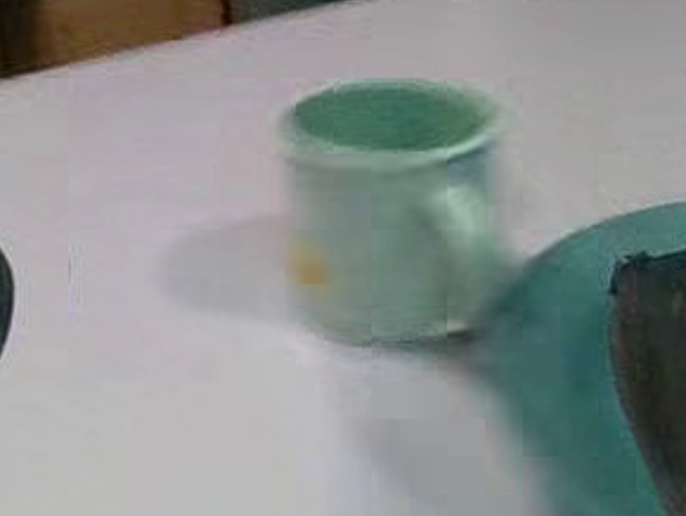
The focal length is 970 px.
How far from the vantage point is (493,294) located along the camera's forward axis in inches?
12.59

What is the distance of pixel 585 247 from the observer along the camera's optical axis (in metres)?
0.354

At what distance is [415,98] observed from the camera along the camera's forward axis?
1.216ft

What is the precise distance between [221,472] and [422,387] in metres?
0.075

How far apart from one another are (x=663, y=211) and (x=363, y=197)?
12.5 cm

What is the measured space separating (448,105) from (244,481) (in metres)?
0.157

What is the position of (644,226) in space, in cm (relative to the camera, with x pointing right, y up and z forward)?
(10.8, 1.2, 36.6)

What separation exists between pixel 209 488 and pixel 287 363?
0.065 m

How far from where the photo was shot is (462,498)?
289 mm

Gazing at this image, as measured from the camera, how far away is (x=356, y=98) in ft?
1.225

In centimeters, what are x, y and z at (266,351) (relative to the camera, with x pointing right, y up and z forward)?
(-2.8, -3.4, 35.1)

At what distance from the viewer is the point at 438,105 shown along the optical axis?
366 millimetres

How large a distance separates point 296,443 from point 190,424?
0.036 meters

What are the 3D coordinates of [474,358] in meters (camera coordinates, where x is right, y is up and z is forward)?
(0.044, -0.034, 0.344)

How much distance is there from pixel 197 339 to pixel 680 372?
0.914 ft

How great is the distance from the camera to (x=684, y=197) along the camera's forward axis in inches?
17.66

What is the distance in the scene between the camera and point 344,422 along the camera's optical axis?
31.8 centimetres

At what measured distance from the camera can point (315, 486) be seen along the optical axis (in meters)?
0.294
